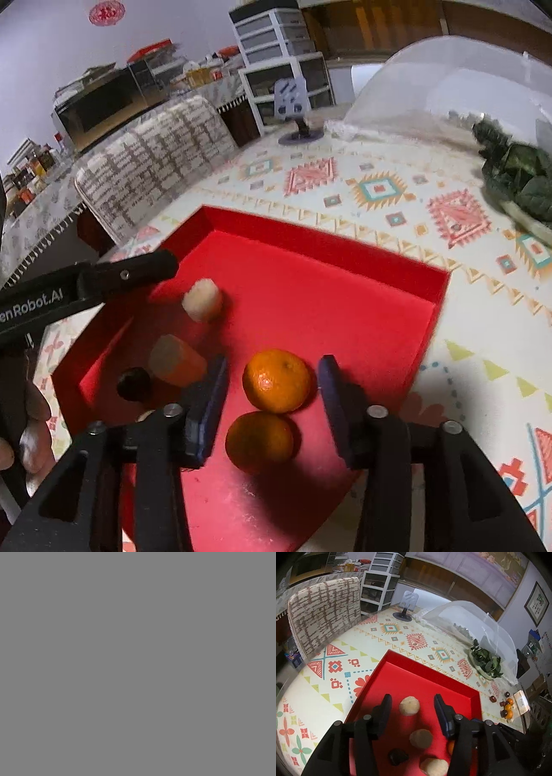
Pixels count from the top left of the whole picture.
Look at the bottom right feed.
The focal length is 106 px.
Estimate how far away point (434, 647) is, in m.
0.326
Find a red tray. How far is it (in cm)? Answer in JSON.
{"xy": [428, 673], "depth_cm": 21.2}
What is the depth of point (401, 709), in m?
0.155
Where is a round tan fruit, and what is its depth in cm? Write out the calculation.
Position in the image: (409, 706)
Endpoints: (399, 710), (419, 702)
Size in pixels = √((419 - 399)² + (710 - 702)²) = 22 px
Real size ≈ 3.4 cm
Depth = focal length × real size / size in pixels = 106 × 3.4 / 22 = 16.4 cm
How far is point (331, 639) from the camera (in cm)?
19.9
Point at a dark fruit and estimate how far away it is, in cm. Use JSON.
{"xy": [397, 756], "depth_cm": 9.9}
